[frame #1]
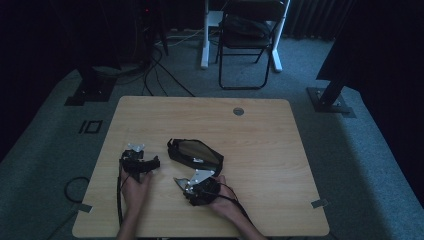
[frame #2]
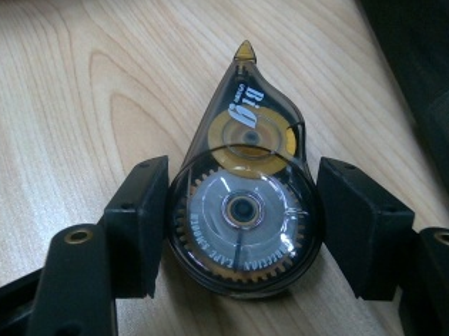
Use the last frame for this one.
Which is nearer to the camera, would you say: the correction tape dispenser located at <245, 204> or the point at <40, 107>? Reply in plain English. The correction tape dispenser located at <245, 204> sits closer.
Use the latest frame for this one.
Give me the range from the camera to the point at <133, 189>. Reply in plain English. Roughly 7.6 cm from the viewpoint.
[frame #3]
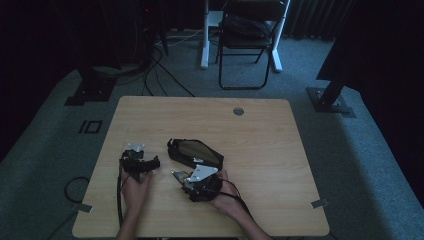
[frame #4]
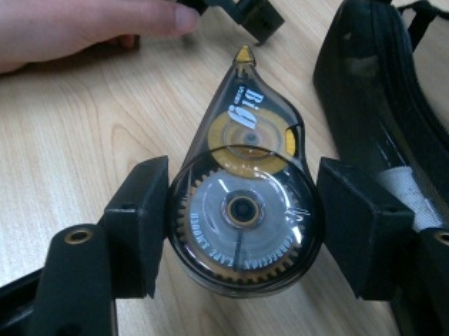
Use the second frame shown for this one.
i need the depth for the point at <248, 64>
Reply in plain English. The camera is 11.2 cm from the point at <248, 64>.
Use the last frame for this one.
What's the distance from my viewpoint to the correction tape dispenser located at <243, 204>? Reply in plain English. Around 8.8 cm.
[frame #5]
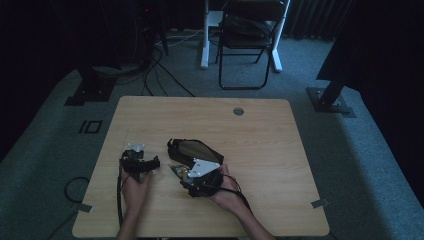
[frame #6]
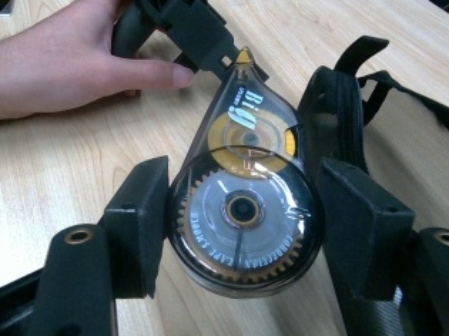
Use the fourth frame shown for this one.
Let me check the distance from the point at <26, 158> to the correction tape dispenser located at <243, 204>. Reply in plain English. approx 14.4 cm
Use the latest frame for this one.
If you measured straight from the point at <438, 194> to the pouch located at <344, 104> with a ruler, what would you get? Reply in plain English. My estimate is 13.2 cm.
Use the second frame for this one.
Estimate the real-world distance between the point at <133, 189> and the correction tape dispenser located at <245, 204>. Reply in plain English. Estimated: 2.9 cm.
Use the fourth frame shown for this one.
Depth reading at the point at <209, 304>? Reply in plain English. Depth: 14.3 cm.
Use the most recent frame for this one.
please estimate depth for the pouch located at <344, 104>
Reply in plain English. Somewhere near 17.8 cm.
